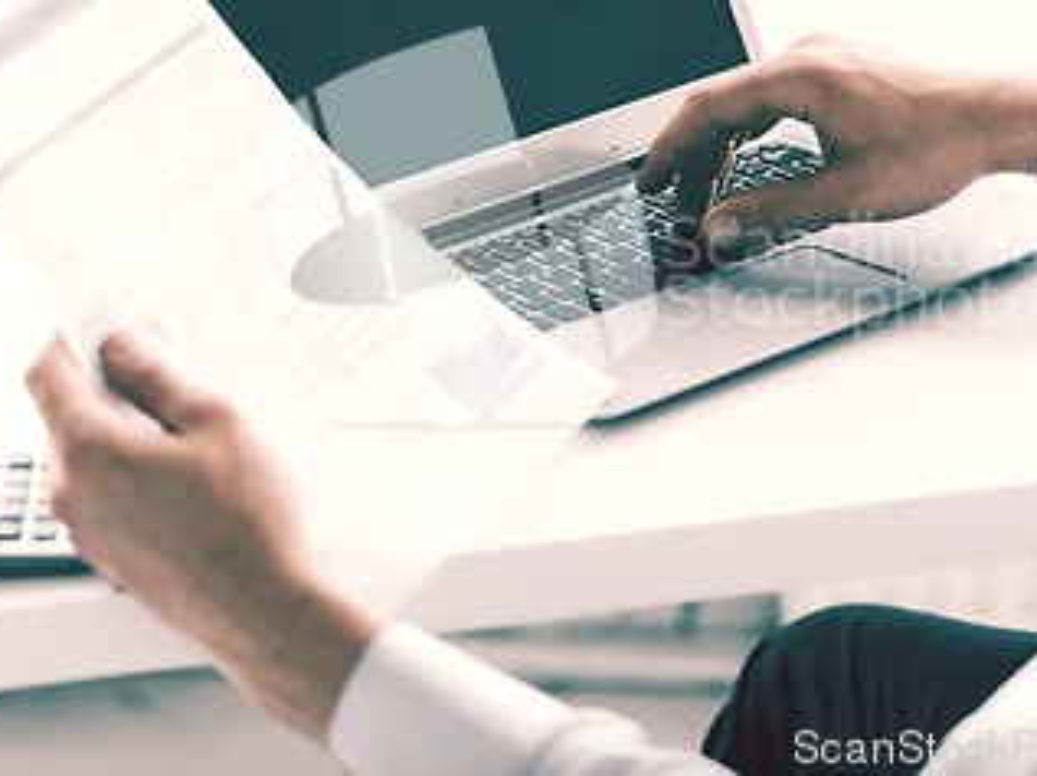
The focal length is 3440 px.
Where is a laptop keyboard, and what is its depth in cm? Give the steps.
Pixel: (610, 247)
Edges: (492, 293), (819, 165)
Size in the image = sqrt((819 - 492)**2 + (293 - 165)**2) = 351 px
True size ~ 15.7 cm
Depth = focal length * true size / size in the image = 3440 * 15.7 / 351 = 153.9 cm
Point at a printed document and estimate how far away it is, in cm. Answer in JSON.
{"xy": [246, 250], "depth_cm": 134.4}
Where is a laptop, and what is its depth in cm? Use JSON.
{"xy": [534, 40], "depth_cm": 164.0}
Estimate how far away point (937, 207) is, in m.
1.563
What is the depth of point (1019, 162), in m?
1.568
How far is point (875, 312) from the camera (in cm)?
146.6
